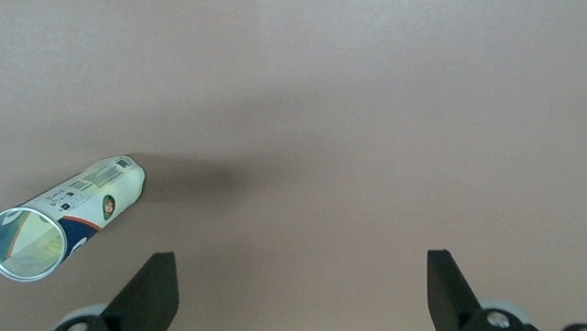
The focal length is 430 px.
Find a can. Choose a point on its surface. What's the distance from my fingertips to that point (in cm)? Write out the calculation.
Where the fingertips would meet: at (302, 258), depth ≈ 16.4 cm
Can: at (35, 234), depth ≈ 47.1 cm
Ahead = object depth − fingertip depth = 47.1 − 16.4 = 30.7 cm
Right of the fingertips ≈ -31.9 cm
Down from the fingertips ≈ 8.7 cm
Distance = √(ahead² + right² + down²) = √(30.7² + (-31.9)² + 8.7²) = 45.1 cm
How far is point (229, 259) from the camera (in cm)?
63.3
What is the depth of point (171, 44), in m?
0.588
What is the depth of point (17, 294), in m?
0.637
